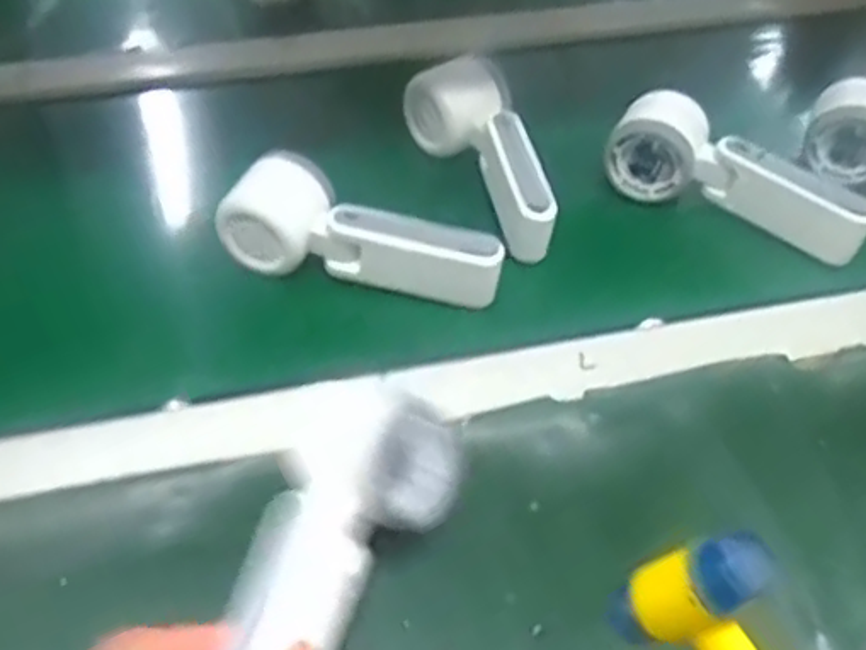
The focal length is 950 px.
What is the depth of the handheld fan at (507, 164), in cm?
60.3
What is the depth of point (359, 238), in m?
0.525
